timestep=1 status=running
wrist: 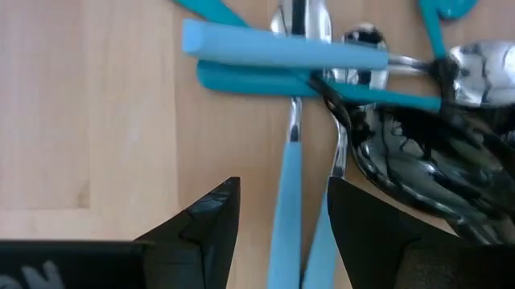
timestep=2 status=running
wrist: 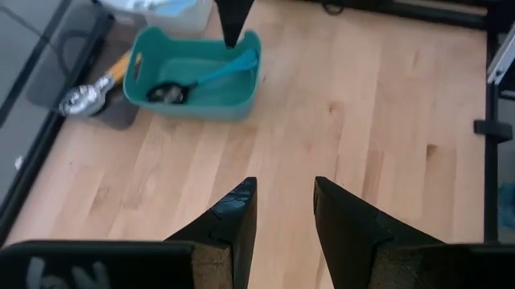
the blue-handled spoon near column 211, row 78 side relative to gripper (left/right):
left
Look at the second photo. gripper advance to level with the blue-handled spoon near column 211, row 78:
15 inches
